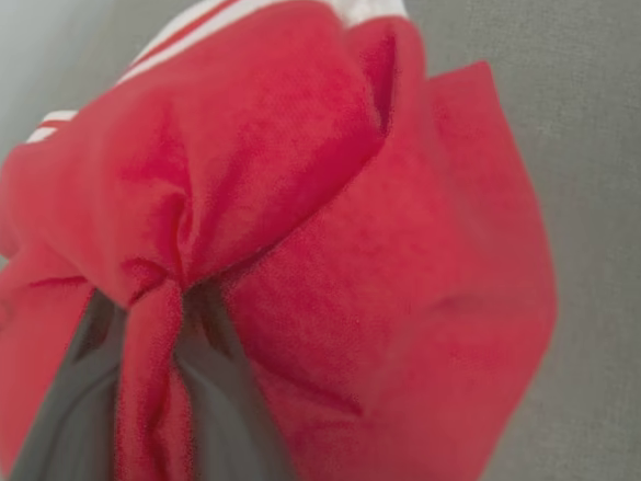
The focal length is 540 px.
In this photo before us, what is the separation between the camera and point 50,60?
0.564m

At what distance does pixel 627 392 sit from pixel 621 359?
17mm

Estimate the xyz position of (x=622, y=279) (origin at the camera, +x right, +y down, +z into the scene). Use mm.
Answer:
(165, 22, 347)

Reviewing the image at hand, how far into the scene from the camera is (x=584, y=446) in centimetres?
30.2

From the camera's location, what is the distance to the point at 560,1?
18.01 inches

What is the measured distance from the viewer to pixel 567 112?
1.320 ft

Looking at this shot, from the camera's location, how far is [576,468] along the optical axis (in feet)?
0.973

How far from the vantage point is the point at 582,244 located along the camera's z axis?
0.355 metres

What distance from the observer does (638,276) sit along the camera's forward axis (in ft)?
1.146

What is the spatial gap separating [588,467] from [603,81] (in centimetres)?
25.7

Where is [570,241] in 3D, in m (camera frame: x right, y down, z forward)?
(0.141, 0.000, 0.355)

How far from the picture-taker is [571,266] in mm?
348

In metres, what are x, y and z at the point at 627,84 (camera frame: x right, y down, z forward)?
(0.202, -0.106, 0.416)

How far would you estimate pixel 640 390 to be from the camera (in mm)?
319
